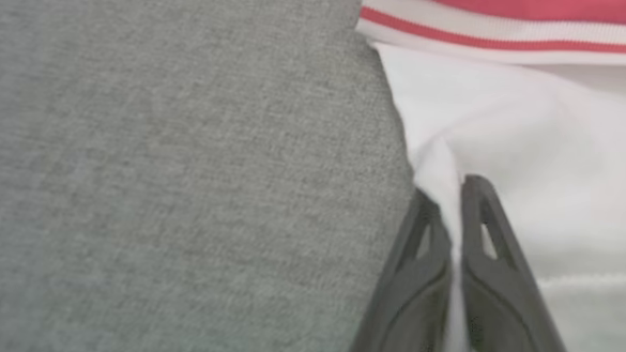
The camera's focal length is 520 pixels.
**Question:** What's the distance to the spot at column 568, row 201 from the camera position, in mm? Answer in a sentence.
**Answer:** Relative to the camera, the spot at column 568, row 201 sits at a depth of 111mm.

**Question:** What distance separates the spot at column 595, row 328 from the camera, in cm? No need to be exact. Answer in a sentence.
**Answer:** The spot at column 595, row 328 sits 10cm from the camera.

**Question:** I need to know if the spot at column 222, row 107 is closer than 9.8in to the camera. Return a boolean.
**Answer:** True

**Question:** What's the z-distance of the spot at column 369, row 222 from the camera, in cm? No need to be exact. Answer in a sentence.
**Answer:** The spot at column 369, row 222 sits 12cm from the camera.

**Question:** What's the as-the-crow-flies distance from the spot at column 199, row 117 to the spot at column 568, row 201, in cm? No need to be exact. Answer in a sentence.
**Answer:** The spot at column 568, row 201 lies at a distance from the spot at column 199, row 117 of about 9cm.

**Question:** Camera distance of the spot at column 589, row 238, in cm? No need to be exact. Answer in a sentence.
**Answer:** The camera is separated from the spot at column 589, row 238 by 10cm.

